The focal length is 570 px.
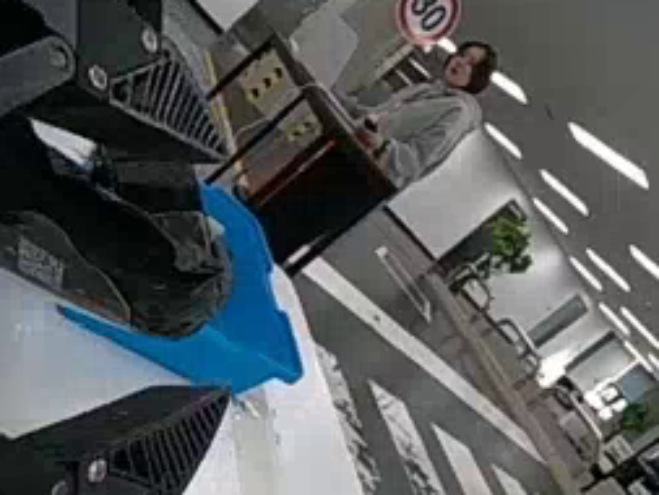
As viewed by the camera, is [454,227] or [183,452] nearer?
[183,452]

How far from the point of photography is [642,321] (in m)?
7.191

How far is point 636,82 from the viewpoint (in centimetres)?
409.6

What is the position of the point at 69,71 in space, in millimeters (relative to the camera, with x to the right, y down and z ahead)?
(-62, -42, 149)

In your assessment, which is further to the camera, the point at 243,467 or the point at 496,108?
the point at 496,108

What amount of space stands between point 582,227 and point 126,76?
7945 millimetres

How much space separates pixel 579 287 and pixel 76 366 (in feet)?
27.067

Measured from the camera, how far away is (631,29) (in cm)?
375.9

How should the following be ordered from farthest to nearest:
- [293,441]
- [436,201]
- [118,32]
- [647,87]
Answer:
[436,201] → [647,87] → [293,441] → [118,32]

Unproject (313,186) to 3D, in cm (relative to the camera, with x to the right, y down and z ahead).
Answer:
(-5.3, -24.6, 233.7)

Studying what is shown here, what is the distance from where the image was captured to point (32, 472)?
134 millimetres

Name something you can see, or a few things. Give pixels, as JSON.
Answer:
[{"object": "black packet", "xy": [162, 267]}]

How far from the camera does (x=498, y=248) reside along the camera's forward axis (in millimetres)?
6791

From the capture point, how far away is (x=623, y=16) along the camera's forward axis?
12.263 feet

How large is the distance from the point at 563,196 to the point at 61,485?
303.30 inches

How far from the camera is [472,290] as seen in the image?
695.0cm

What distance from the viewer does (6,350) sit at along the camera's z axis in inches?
15.99

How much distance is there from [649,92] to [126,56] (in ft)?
15.485
